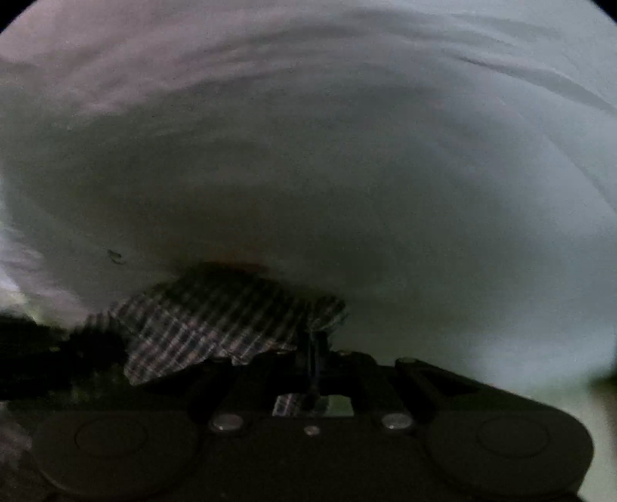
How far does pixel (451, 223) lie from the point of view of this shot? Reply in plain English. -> Estimated at 5.2 inches.
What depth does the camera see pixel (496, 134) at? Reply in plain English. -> Around 3.6 inches.
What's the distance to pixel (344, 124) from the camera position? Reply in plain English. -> The depth is 4.1 inches.
